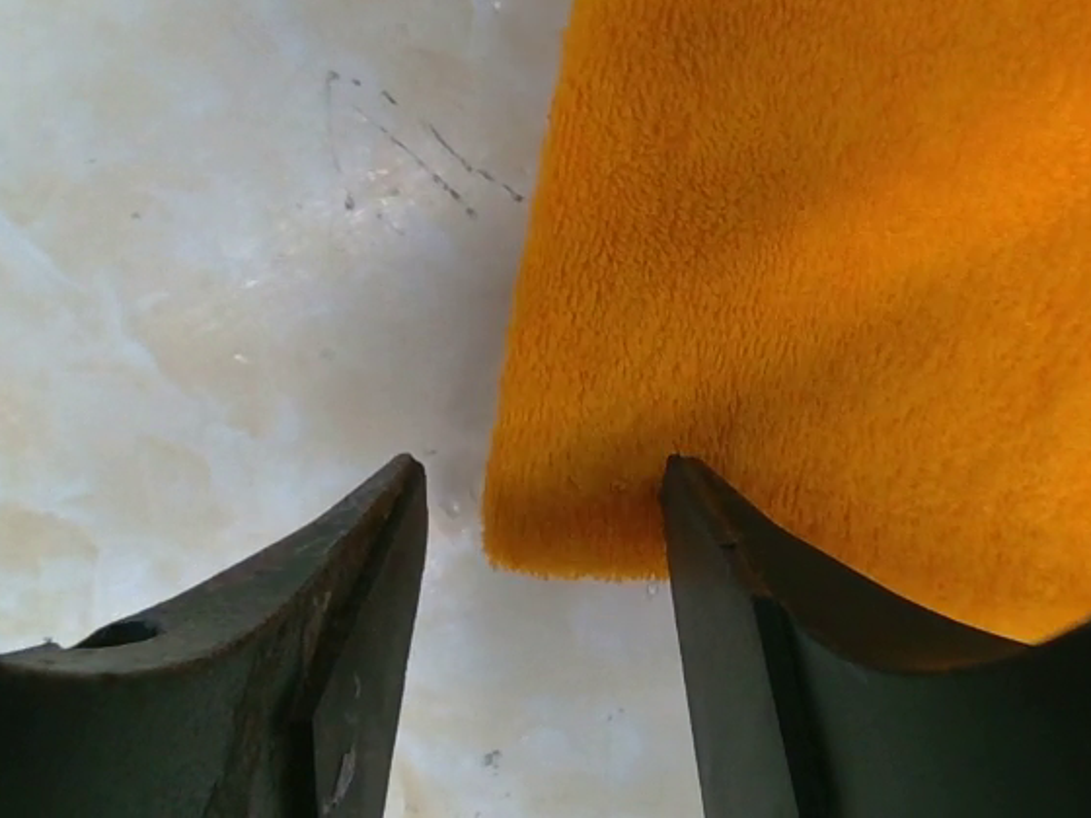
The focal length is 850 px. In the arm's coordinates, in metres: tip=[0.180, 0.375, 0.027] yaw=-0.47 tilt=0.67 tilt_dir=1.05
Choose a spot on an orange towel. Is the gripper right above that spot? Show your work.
Orange towel: at (957, 267)
Where the gripper would land: (548, 464)
Offset right in the picture: about 0.069 m
Offset up in the picture: about 0.036 m
Picture right, in the arm's axes = (cos(yaw), sin(yaw)) = (cos(-0.47), sin(-0.47)) = (0.892, -0.453)
Picture up, in the arm's axes = (-sin(yaw), cos(yaw)) = (0.453, 0.892)
Move = offset right * picture right + offset up * picture up = 0.069 * (0.892, -0.453) + 0.036 * (0.453, 0.892) = (0.078, 0.001) m
New position = tip + move = (0.180, 0.375) + (0.078, 0.001) = (0.258, 0.376) m
Distance to move = sqrt(0.078^2 + 0.001^2) = 0.078 m
Lined up (within 0.02 m)? 0.078 >= 0.02, so no
